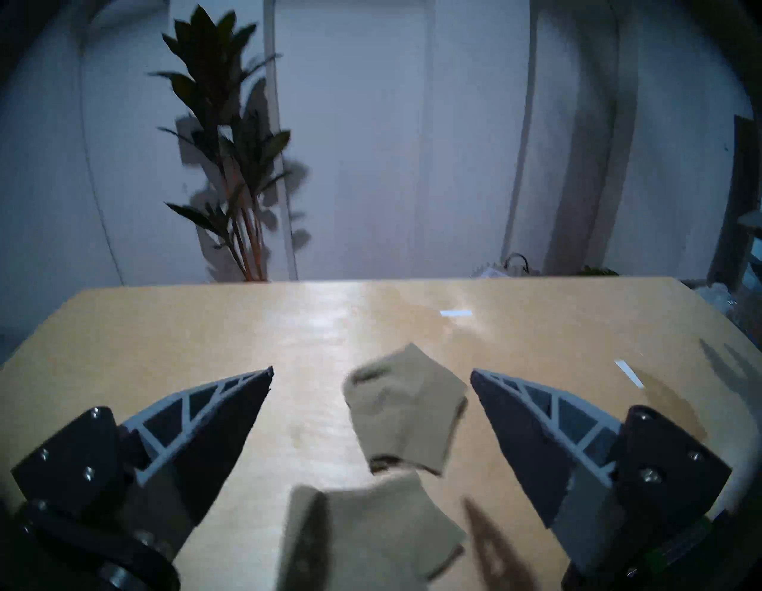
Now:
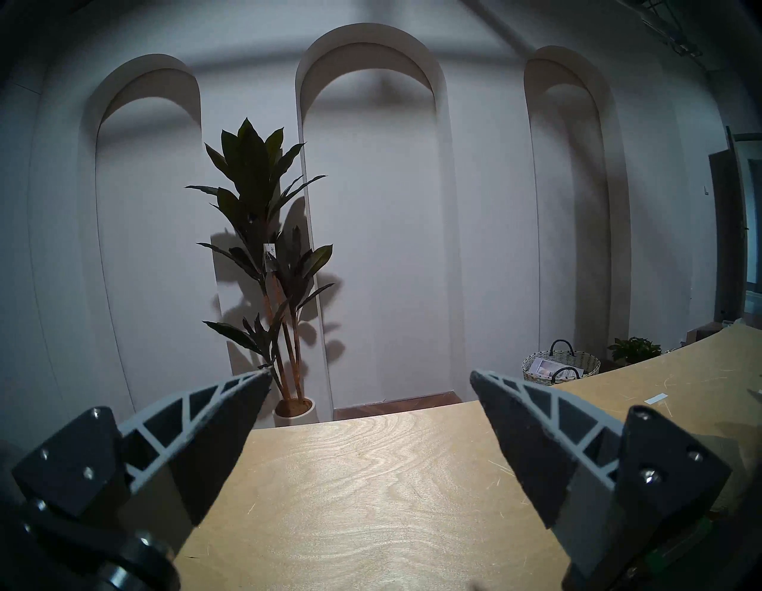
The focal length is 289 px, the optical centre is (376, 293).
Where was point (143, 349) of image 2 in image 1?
[125, 230]
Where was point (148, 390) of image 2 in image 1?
[132, 268]
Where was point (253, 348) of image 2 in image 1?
[212, 229]
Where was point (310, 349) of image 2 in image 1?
[271, 234]
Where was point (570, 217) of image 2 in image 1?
[567, 128]
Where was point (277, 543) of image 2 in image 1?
[94, 352]
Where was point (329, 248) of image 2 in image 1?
[287, 134]
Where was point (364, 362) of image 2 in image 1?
[328, 253]
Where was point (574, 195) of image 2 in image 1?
[576, 104]
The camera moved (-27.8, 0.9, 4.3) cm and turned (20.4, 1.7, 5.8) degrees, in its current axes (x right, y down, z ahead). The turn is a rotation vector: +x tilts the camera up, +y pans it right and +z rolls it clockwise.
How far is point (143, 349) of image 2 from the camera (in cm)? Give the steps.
Match in image 1: (125, 230)
Lens distortion: too large to triangulate
Estimated depth ≈ 155.9 cm
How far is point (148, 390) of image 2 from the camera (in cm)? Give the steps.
Match in image 1: (132, 268)
Lens distortion: too large to triangulate
Estimated depth ≈ 159.8 cm
